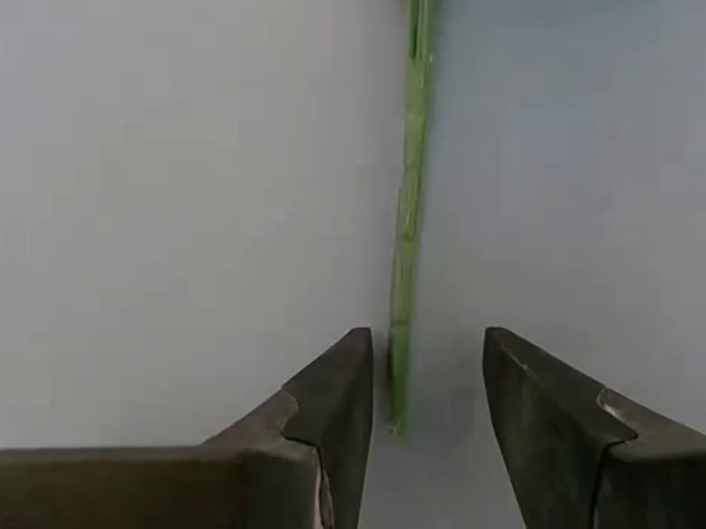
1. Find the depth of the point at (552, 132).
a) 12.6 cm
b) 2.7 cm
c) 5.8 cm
a) 12.6 cm
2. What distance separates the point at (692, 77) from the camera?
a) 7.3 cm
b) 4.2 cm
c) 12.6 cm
c) 12.6 cm
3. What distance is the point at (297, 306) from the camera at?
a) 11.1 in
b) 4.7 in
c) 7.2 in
b) 4.7 in
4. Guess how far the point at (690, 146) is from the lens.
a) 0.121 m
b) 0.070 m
a) 0.121 m
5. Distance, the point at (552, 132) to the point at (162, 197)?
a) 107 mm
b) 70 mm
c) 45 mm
a) 107 mm
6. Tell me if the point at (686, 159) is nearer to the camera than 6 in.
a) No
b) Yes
b) Yes
